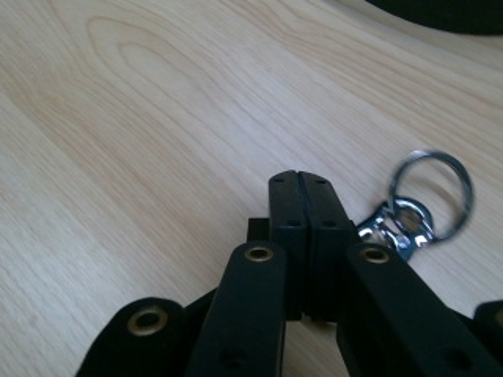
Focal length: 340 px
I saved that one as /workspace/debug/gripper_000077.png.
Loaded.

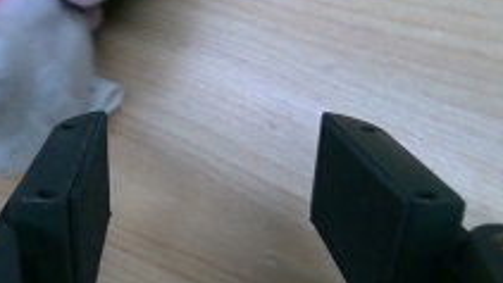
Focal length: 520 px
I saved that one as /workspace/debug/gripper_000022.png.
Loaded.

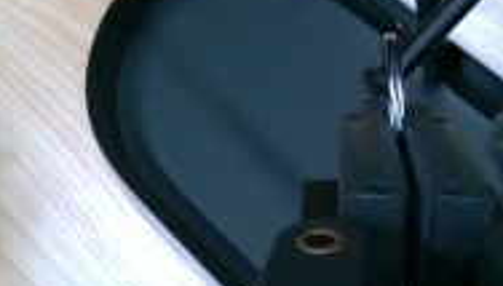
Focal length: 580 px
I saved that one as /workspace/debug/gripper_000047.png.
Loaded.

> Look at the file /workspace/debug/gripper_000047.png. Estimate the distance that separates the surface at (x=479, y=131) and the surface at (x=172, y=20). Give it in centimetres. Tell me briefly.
~17.9 centimetres
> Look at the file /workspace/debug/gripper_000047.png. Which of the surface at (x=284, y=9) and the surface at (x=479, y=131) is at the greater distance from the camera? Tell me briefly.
The surface at (x=284, y=9) is the more distant one.
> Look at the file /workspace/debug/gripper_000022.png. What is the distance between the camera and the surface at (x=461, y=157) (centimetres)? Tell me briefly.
Close to 13.0 centimetres.
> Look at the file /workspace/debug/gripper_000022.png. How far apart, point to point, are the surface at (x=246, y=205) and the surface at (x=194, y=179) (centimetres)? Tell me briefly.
~1.4 centimetres
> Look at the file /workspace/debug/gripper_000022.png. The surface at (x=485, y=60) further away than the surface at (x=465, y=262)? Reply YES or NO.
YES
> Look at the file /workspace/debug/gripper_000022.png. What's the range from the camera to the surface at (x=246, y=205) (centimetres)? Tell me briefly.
Close to 12.3 centimetres.
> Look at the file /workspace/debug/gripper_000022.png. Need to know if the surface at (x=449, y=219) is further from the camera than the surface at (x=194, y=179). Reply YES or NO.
NO
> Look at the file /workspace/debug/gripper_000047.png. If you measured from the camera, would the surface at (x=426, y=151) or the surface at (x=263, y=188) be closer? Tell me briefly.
The closer one is the surface at (x=426, y=151).
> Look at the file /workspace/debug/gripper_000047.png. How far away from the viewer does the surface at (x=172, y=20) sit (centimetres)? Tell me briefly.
About 33.5 centimetres from the camera.
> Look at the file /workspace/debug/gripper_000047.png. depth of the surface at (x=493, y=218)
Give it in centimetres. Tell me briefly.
Somewhere near 7.4 centimetres.
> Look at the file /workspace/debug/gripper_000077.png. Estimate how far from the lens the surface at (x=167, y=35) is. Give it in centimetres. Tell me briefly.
About 14.5 centimetres from the camera.
